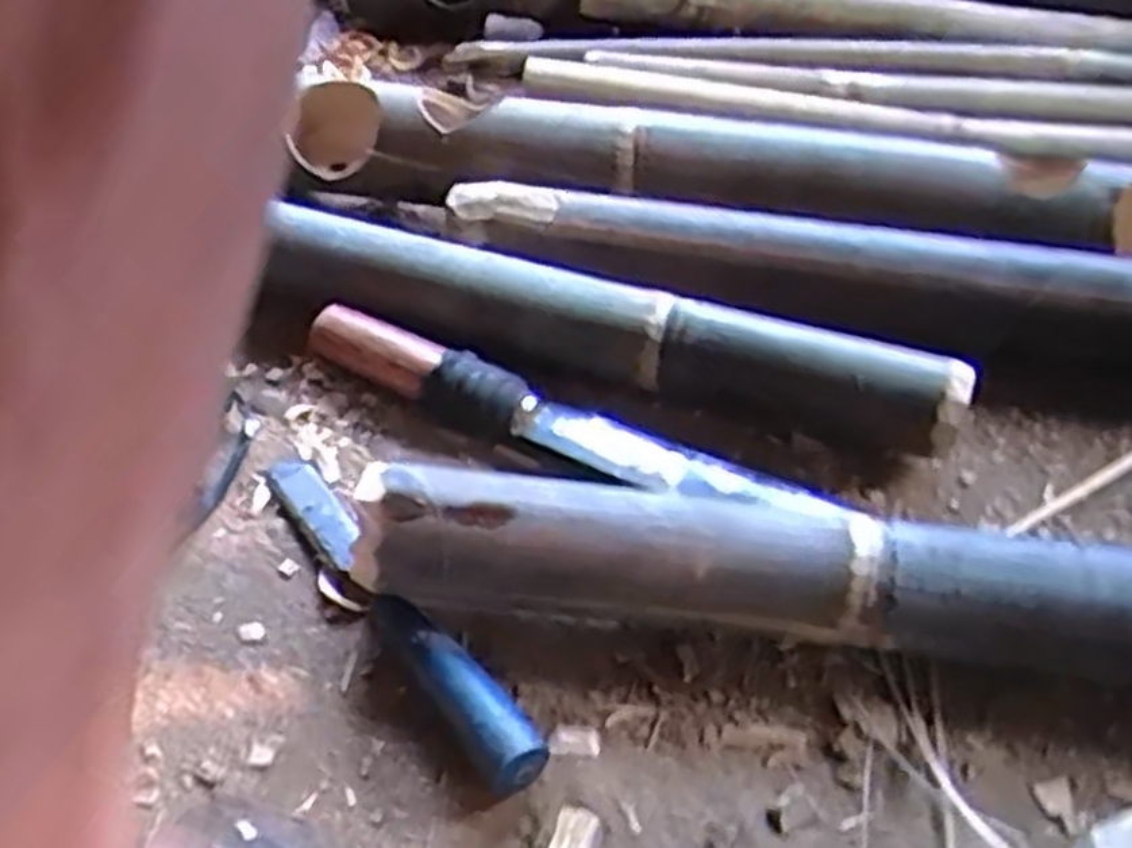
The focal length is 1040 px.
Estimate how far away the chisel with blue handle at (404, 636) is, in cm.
47.8
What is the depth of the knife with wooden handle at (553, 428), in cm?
55.6
